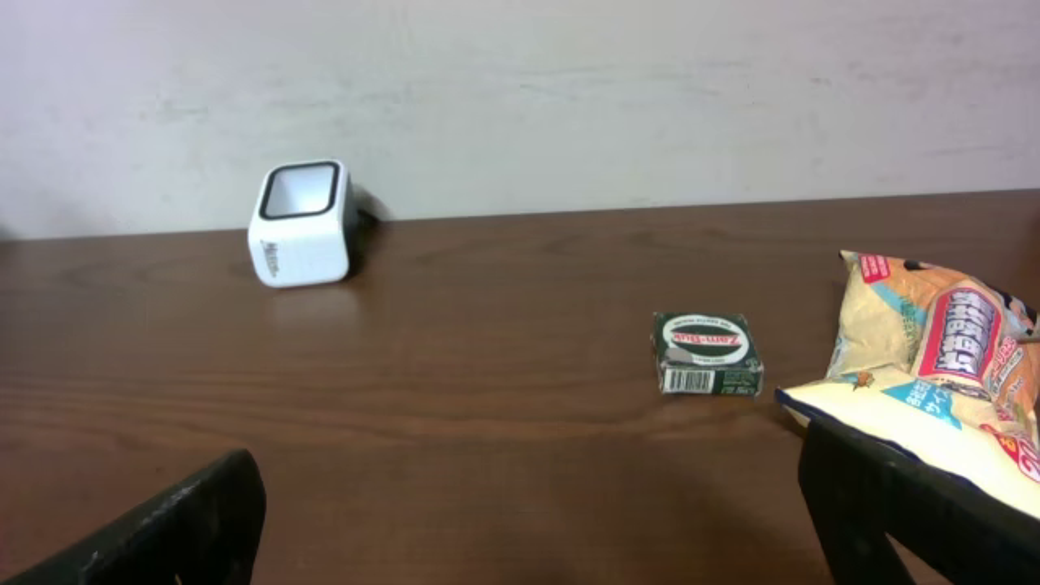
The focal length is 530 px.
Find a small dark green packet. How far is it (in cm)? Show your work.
Pixel: (710, 356)
Endpoints: (655, 353), (755, 355)
Span in pixels = sqrt((755 - 655)^2 + (355 - 353)^2) = 100 px
True span: about 6.4 cm
Depth = focal length * true span / span in pixels = 530 * 6.4 / 100 = 33.9 cm
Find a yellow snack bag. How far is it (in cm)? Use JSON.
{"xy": [943, 382], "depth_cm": 26.4}
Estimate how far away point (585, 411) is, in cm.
34.0
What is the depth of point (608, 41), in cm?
50.3
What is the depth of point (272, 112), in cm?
55.3
